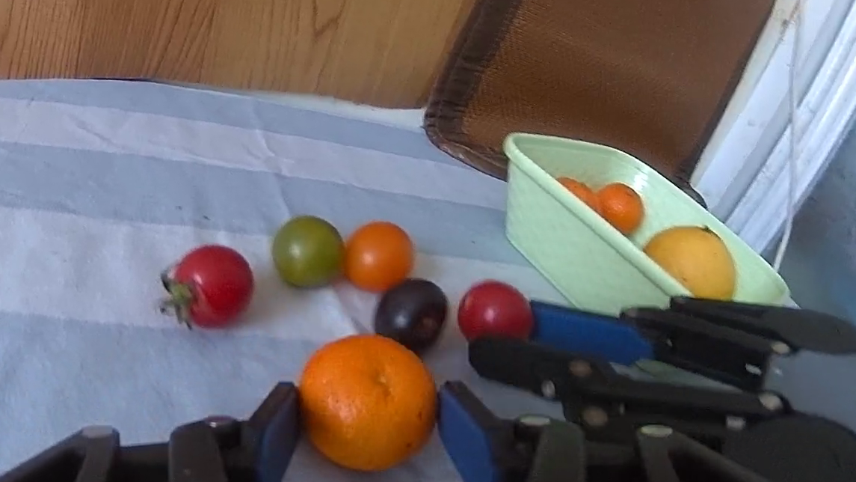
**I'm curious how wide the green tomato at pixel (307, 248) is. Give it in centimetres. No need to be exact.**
Measured across, the green tomato at pixel (307, 248) comes to 3 cm.

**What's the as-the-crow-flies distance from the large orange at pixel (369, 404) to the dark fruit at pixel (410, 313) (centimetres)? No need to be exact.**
In the real scene, the large orange at pixel (369, 404) and the dark fruit at pixel (410, 313) are separated by 7 cm, point to point.

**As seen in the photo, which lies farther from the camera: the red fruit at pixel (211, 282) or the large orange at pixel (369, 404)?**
Comparing the red fruit at pixel (211, 282) with the large orange at pixel (369, 404), the object at greater depth is the red fruit.

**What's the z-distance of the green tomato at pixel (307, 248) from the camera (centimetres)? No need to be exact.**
The distance between the lens and the green tomato at pixel (307, 248) is 21 cm.

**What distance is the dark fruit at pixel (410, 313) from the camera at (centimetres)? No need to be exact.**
The estimated depth of the dark fruit at pixel (410, 313) from the camera is 20 cm.

